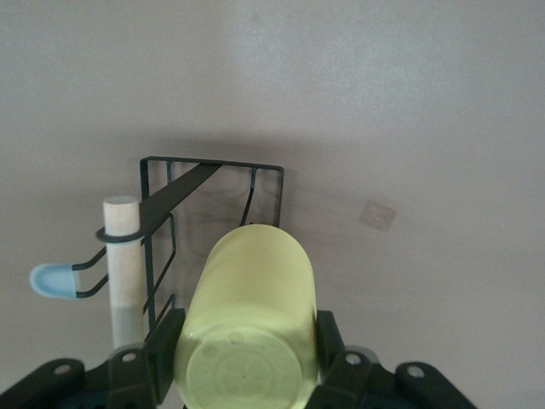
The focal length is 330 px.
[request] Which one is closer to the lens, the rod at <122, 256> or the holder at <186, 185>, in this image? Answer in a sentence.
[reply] Measured from the camera, the closer of the rod at <122, 256> and the holder at <186, 185> is the rod.
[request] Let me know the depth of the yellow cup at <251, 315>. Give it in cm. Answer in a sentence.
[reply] The camera sees the yellow cup at <251, 315> at a depth of 12.6 centimeters.
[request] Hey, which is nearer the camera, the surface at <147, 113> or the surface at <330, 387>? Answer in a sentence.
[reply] Of the surface at <147, 113> and the surface at <330, 387>, the shallower in depth is the surface at <330, 387>.
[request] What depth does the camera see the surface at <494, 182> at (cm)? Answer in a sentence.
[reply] The surface at <494, 182> lies at roughly 29.2 centimeters from the camera.
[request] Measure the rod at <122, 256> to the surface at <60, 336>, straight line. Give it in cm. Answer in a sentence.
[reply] The rod at <122, 256> and the surface at <60, 336> sit about 33.1 centimeters from each other.
